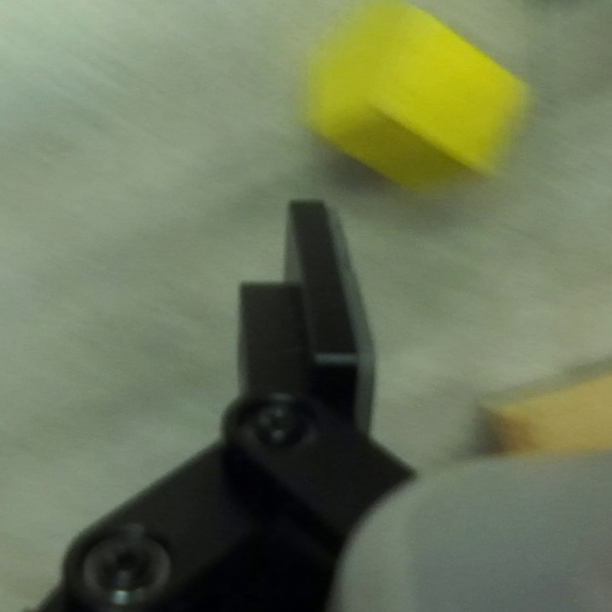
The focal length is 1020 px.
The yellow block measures 6 centimeters across.
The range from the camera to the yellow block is 25 centimeters.
